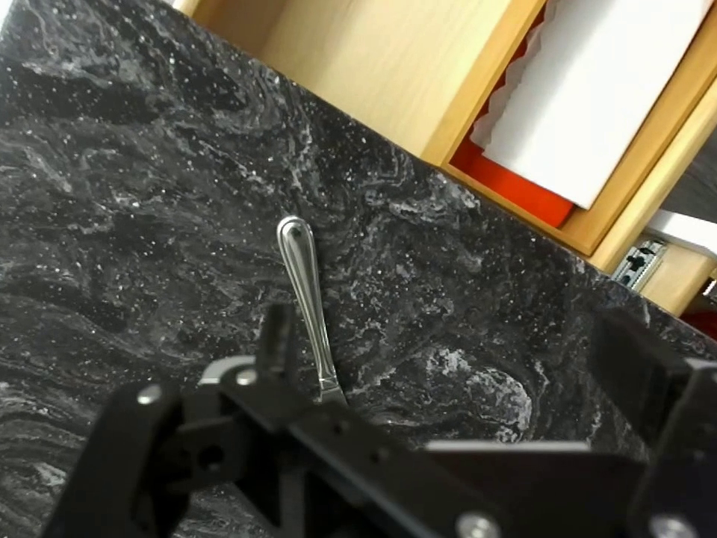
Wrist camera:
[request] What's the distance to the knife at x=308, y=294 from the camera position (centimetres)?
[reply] Estimated at 33.2 cm.
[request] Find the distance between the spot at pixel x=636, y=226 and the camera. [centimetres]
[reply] Somewhere near 44.0 cm.
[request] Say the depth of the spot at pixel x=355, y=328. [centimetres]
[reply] The spot at pixel x=355, y=328 sits about 35.1 cm away.
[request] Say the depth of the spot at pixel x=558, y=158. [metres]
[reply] Estimated at 0.474 m.
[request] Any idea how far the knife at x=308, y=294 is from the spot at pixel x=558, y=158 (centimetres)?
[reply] About 26.9 cm apart.
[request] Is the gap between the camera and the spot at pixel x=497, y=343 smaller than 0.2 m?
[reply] No.
